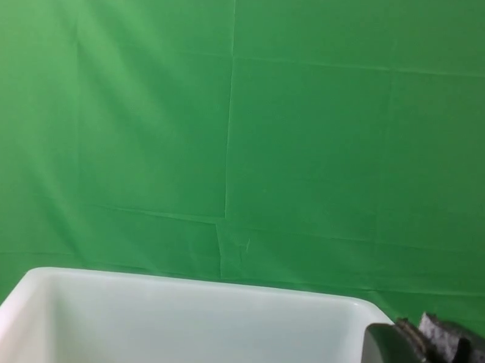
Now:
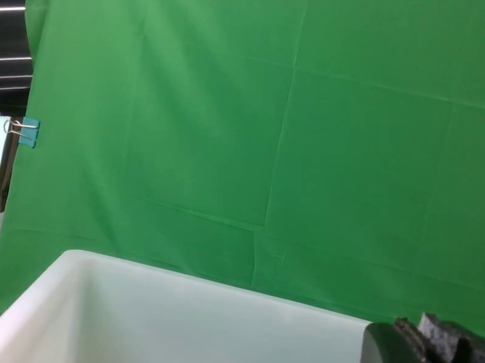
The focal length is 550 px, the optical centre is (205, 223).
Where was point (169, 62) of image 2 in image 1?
[107, 66]
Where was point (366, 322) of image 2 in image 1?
[339, 300]
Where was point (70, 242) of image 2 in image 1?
[33, 259]
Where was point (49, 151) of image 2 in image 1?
out of view
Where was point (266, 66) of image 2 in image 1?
[205, 58]
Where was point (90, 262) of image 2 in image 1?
[55, 277]
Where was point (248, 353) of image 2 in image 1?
[225, 344]
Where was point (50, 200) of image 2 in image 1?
[7, 220]
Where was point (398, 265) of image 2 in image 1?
[360, 237]
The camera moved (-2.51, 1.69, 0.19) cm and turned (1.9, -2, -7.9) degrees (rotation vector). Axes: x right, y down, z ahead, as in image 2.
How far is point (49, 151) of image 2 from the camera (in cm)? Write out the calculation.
In image 1: out of view, so can't triangulate
Depth ≈ 70.0 cm
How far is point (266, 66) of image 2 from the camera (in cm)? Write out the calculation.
In image 1: (205, 58)
Lens distortion: small
Without the rotation = (205, 58) rotated by (-1.9, 2, 7.9) degrees = (245, 80)
Disparity in x = 245 − 266 = -21 px
Pixels from centre = 245 − 205 = 40 px
Depth = (focal length × move right − pixels from centre × move ahead) ÷ disparity = (550 × (-2.51) − 40 × 0.19) ÷ (-21) = (-1380.5 − 7.6) ÷ (-21) = -1388.1 ÷ (-21) = 66.1 cm
